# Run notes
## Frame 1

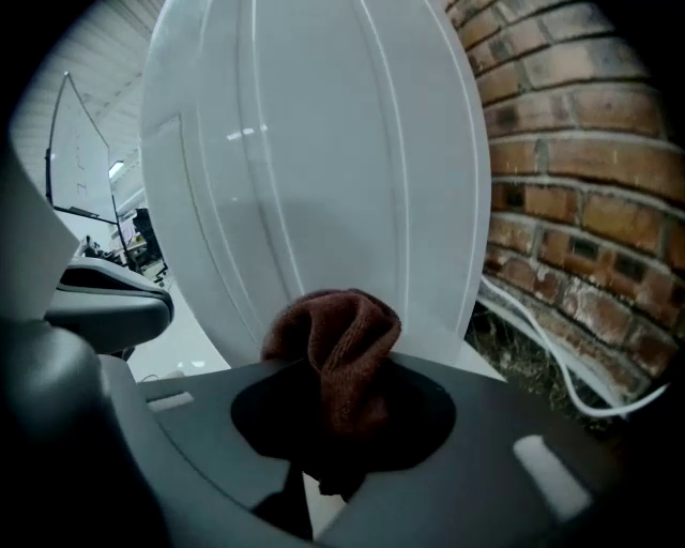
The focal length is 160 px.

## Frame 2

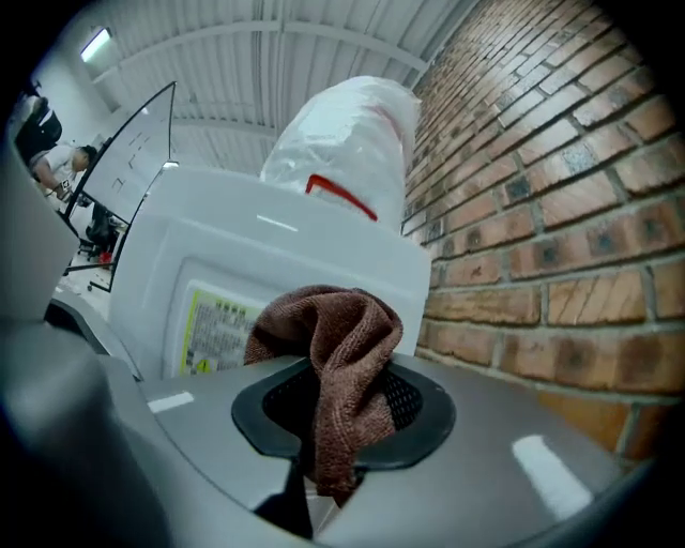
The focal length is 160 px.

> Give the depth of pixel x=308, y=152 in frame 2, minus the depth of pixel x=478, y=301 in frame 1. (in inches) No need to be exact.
-4 inches
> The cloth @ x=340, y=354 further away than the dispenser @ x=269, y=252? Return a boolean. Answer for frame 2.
false
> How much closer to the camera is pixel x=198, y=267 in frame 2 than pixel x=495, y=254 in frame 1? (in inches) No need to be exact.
6 inches
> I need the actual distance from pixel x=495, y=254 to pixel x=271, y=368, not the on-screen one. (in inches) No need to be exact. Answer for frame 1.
14 inches
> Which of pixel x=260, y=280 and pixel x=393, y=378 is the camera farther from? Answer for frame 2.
pixel x=260, y=280
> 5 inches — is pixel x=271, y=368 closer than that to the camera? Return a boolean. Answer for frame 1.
true
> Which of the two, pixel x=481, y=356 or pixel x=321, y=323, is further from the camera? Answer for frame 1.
pixel x=481, y=356
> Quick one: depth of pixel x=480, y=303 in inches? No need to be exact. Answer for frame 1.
11 inches
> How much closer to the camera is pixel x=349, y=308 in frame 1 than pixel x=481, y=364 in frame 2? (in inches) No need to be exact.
3 inches
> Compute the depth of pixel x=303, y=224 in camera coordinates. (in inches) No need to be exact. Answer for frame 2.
5 inches
